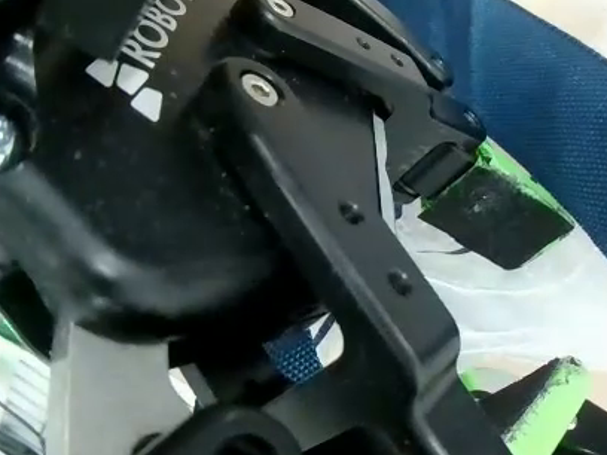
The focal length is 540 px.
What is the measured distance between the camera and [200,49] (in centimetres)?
10.2

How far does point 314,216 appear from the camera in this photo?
8.1 cm

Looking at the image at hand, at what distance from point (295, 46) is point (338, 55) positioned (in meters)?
0.010

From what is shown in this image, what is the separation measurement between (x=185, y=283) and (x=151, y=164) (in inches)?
0.79

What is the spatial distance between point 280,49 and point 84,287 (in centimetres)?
6.3

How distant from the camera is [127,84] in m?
0.088

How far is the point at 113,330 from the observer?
8.0 cm

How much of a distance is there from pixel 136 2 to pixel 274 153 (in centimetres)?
3.2

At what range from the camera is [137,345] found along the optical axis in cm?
8.2

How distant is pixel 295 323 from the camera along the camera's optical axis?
0.310ft

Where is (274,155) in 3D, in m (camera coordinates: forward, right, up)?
(0.085, -0.005, 0.011)

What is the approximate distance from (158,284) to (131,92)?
3.4cm

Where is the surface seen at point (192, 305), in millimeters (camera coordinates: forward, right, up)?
(82, -17, -12)

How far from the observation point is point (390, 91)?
0.125m

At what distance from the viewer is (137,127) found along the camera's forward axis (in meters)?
0.086

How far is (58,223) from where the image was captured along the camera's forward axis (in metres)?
0.075

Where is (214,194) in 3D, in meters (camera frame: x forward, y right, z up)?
(0.088, -0.014, 0.005)
